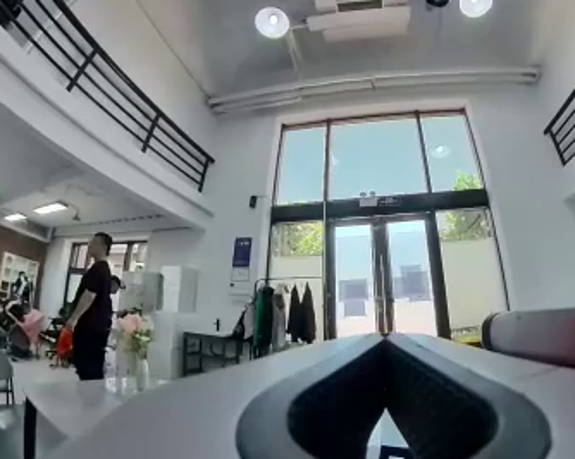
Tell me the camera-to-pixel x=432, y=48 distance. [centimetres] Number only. 364
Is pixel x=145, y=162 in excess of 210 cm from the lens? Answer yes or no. Yes
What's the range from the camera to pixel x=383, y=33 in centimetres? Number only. 339
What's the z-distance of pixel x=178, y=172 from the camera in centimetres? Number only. 441
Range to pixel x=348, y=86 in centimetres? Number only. 416
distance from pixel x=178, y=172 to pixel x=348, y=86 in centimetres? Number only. 324
